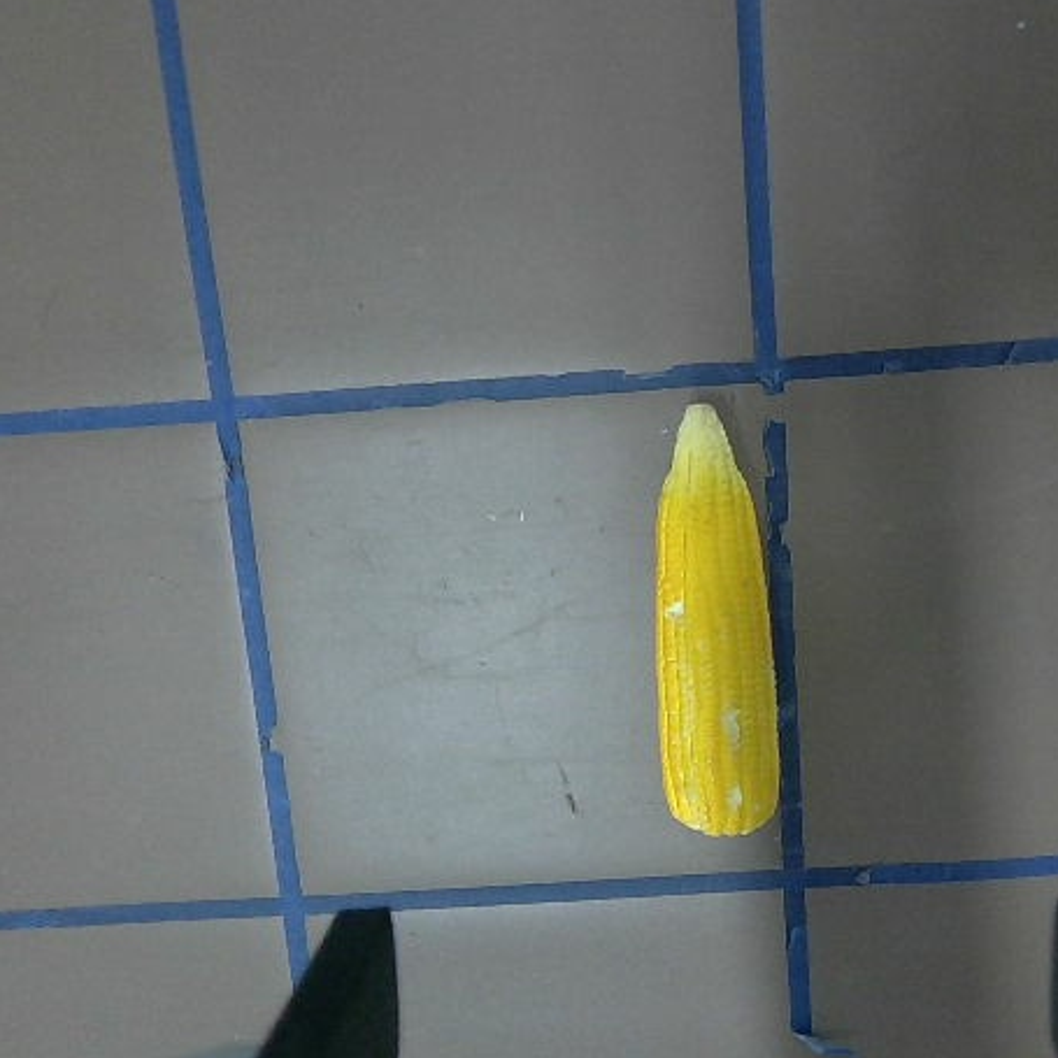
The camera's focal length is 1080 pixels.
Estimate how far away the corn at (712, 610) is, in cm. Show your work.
Real size ≈ 18.0 cm
Opposite edges: (702, 405), (723, 832)
Size in the image = √((723 - 702)² + (832 - 405)²) = 428 px
Distance from the camera = focal length · real size / size in the image = 1080 · 18.0 / 428 = 45.4 cm
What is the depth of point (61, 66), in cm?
44.5
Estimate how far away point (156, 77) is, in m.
0.445
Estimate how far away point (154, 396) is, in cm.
47.1
